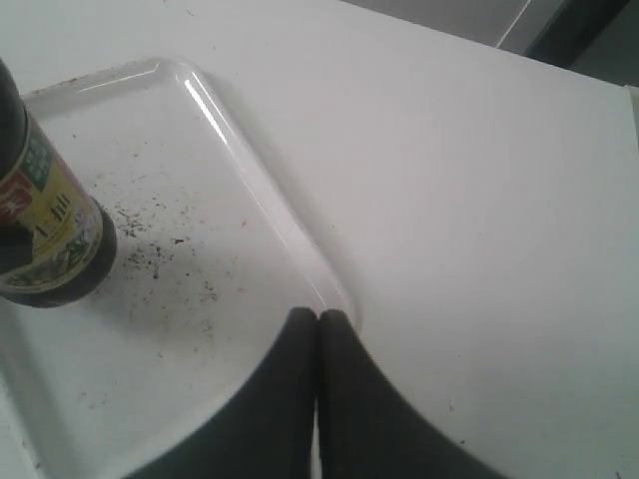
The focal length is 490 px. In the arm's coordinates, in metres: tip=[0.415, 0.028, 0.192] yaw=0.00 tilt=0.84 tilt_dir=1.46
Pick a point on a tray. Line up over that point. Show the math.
Tray: at (116, 373)
Spot straight below the gripper: (267, 420)
Error right in the image ≈ -0.087 m
Error up in the image ≈ 0.023 m
Image right, in the arm's axes = (cos(yaw), sin(yaw)) = (cos(0.00), sin(0.00)) = (1.000, 0.000)
Image up, in the arm's axes = (-sin(yaw), cos(yaw)) = (0.000, 1.000)
Move = error right × image right + error up × image up = -0.087 × (1.000, 0.000) + 0.023 × (0.000, 1.000) = (-0.087, 0.023) m
Target = tip + move = (0.415, 0.028) + (-0.087, 0.023) = (0.328, 0.051) m
Length of the move = √((-0.087)² + 0.023²) = 0.090 m
Lined up already (within 0.02 m)? 0.090 ≥ 0.02, so no
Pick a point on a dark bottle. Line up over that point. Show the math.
Dark bottle: at (58, 243)
Spot straight below the gripper: (267, 420)
Error right in the image ≈ -0.097 m
Error up in the image ≈ 0.058 m
Image right, in the arm's axes = (cos(yaw), sin(yaw)) = (cos(0.00), sin(0.00)) = (1.000, 0.000)
Image up, in the arm's axes = (-sin(yaw), cos(yaw)) = (0.000, 1.000)
Move = error right × image right + error up × image up = -0.097 × (1.000, 0.000) + 0.058 × (0.000, 1.000) = (-0.097, 0.058) m
Target = tip + move = (0.415, 0.028) + (-0.097, 0.058) = (0.318, 0.086) m
Length of the move = √((-0.097)² + 0.058²) = 0.113 m
Lined up already (within 0.02 m)? 0.113 ≥ 0.02, so no
